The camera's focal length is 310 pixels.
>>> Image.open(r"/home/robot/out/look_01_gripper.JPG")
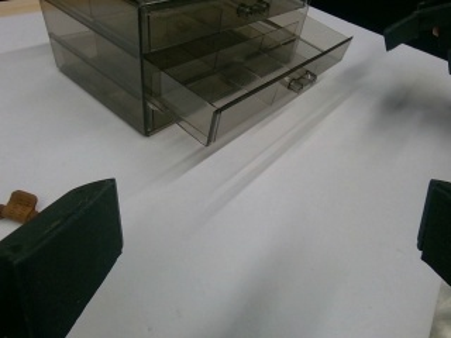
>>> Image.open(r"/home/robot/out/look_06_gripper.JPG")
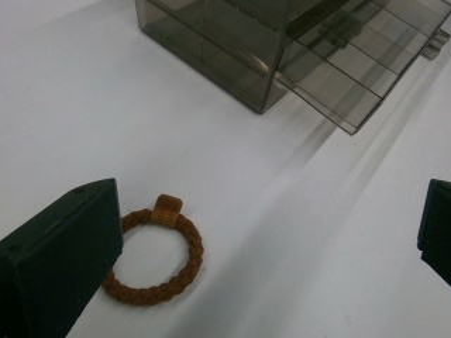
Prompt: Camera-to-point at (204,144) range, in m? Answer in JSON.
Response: {"estimate_m": 0.212}

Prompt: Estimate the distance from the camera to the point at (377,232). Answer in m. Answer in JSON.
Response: {"estimate_m": 0.192}

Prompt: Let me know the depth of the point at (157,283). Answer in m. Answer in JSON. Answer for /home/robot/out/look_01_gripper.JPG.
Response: {"estimate_m": 0.181}

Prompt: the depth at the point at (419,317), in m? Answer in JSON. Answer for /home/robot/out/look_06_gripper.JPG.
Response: {"estimate_m": 0.168}

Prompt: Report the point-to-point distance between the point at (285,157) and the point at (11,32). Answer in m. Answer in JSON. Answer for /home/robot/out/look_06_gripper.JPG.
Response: {"estimate_m": 0.233}

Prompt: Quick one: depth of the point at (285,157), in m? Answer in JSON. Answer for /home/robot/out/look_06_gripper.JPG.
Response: {"estimate_m": 0.214}

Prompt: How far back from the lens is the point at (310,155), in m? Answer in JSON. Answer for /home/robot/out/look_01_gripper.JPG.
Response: {"estimate_m": 0.278}

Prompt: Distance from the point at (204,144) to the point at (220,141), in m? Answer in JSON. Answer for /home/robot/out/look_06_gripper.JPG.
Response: {"estimate_m": 0.011}

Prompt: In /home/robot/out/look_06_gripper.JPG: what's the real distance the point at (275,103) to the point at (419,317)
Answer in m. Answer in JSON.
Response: {"estimate_m": 0.170}

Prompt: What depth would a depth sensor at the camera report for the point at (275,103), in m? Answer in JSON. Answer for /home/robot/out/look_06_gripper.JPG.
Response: {"estimate_m": 0.238}

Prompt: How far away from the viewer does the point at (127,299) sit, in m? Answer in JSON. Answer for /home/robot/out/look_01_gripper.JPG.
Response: {"estimate_m": 0.174}

